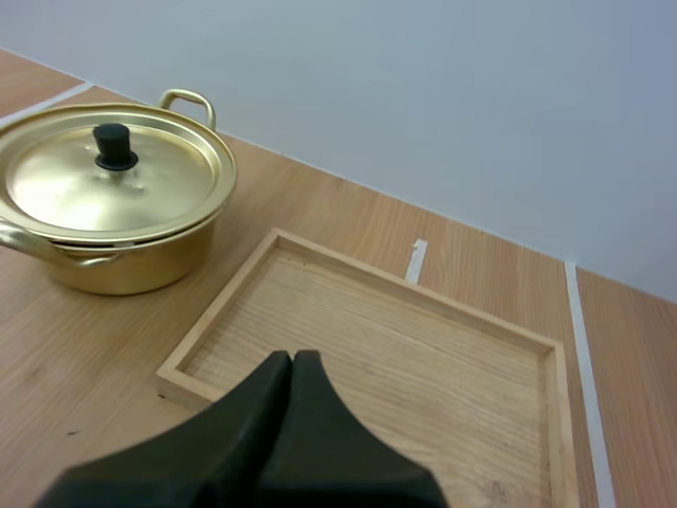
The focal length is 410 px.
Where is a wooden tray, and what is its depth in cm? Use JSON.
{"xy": [370, 339], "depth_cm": 31.5}
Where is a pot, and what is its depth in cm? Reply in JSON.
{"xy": [111, 206], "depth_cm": 26.5}
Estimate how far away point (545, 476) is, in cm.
26.5
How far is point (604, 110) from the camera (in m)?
0.354
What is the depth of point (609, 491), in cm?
27.6
